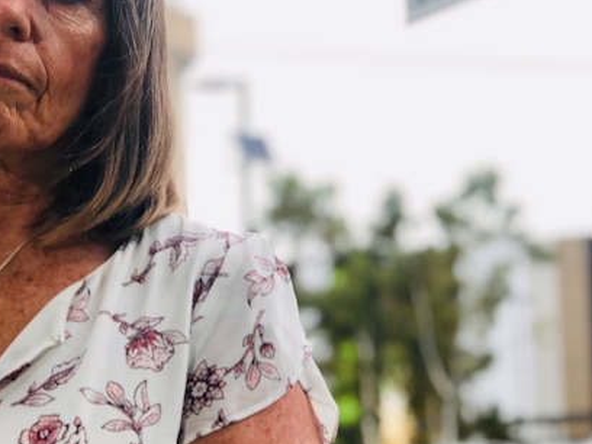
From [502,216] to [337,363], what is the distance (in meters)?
6.07

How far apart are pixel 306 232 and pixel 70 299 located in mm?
36353

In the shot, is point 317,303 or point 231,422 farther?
point 317,303

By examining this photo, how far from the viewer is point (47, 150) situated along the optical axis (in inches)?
60.1

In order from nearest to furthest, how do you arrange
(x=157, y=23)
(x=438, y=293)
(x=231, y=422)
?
(x=231, y=422), (x=157, y=23), (x=438, y=293)

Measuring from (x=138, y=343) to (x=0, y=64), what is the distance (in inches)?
13.6

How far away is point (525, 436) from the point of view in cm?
3776

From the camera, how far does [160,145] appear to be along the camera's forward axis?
1.57m

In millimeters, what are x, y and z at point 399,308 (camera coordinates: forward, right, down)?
(35783, 2795, 2333)

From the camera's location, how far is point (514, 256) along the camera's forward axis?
36.7 m

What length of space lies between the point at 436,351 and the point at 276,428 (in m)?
34.7

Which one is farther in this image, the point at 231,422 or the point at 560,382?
the point at 560,382

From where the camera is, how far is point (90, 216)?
149 cm

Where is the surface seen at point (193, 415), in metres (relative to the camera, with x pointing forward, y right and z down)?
(1.34, -0.10, 0.20)

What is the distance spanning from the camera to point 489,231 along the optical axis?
1437 inches

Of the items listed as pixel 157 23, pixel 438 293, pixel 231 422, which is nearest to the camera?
pixel 231 422

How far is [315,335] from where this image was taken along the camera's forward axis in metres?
35.4

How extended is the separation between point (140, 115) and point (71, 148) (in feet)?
0.29

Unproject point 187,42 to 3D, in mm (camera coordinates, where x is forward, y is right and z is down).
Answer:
(13824, -1142, -1894)

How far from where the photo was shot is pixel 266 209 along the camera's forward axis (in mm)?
38046

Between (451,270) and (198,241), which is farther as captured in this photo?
(451,270)

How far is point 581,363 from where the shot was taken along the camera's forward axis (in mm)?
35929

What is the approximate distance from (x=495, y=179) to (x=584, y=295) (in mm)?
3893
